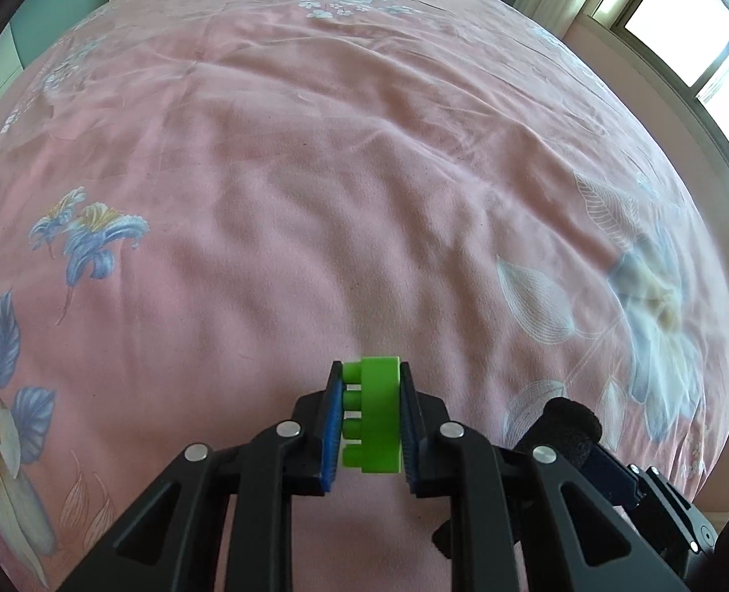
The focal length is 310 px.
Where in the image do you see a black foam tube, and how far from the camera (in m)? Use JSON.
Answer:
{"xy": [566, 430], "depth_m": 0.096}

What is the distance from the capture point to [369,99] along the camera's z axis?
8.26 inches

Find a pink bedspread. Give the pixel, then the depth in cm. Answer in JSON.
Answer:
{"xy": [321, 191], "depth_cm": 16.8}

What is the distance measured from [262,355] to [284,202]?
8.5cm

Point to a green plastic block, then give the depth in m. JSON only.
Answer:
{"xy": [376, 415], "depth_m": 0.100}

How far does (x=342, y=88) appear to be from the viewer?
212mm

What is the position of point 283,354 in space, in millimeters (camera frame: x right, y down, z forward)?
(-37, 27, 135)

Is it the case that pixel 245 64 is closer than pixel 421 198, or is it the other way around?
pixel 421 198

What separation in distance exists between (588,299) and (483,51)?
1.204ft

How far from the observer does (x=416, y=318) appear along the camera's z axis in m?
0.151

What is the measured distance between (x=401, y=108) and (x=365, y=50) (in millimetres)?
104

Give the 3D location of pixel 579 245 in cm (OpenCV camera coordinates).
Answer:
(16.6, -3.9, 19.0)

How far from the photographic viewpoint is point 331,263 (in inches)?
6.07

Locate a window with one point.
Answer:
[688,42]

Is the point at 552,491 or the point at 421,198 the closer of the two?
the point at 552,491

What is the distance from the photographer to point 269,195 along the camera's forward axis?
0.162 meters

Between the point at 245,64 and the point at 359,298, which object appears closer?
the point at 359,298

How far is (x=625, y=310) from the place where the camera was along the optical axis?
17.2 centimetres

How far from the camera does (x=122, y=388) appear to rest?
11.2 cm

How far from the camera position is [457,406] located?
5.37 inches
